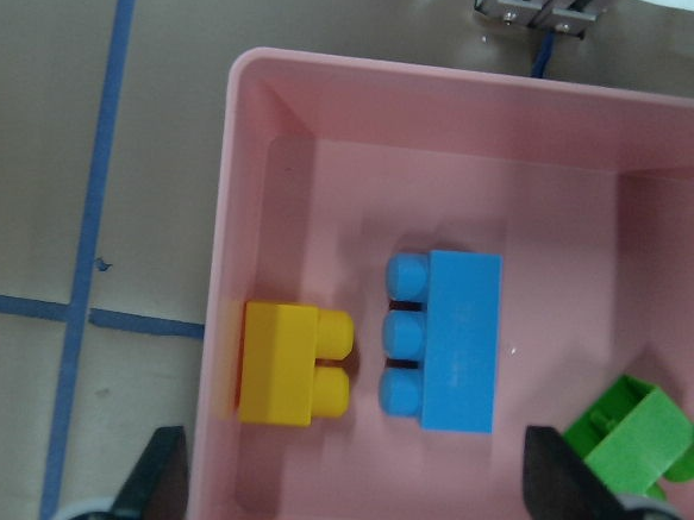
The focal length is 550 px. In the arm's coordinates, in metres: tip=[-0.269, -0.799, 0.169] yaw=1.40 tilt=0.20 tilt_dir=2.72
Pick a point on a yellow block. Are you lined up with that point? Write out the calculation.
Yellow block: at (285, 389)
Where the gripper would land: (329, 364)
Gap right in the picture ~ -0.025 m
Gap up in the picture ~ -0.010 m
Picture right, in the arm's axes = (cos(yaw), sin(yaw)) = (cos(1.40), sin(1.40)) = (0.170, 0.985)
Picture up, in the arm's axes = (-sin(yaw), cos(yaw)) = (-0.985, 0.170)
Move = gap right * picture right + gap up * picture up = -0.025 * (0.170, 0.985) + (-0.010) * (-0.985, 0.170) = (0.006, -0.026) m
Goal = tip + move = (-0.269, -0.799) + (0.006, -0.026) = (-0.263, -0.825) m
Distance to move = sqrt(0.006**2 + (-0.026)**2) = 0.027 m
Lined up (within 0.02 m)? 0.027 >= 0.02, so no
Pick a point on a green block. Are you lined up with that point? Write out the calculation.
Green block: at (635, 437)
Where the gripper would land: (329, 364)
Gap right in the picture ~ 0.162 m
Gap up in the picture ~ -0.041 m
Picture right, in the arm's axes = (cos(yaw), sin(yaw)) = (cos(1.40), sin(1.40)) = (0.170, 0.985)
Picture up, in the arm's axes = (-sin(yaw), cos(yaw)) = (-0.985, 0.170)
Move = gap right * picture right + gap up * picture up = 0.162 * (0.170, 0.985) + (-0.041) * (-0.985, 0.170) = (0.068, 0.153) m
Goal = tip + move = (-0.269, -0.799) + (0.068, 0.153) = (-0.201, -0.646) m
Distance to move = sqrt(0.068**2 + 0.153**2) = 0.167 m
Lined up (within 0.02 m)? 0.167 >= 0.02, so no
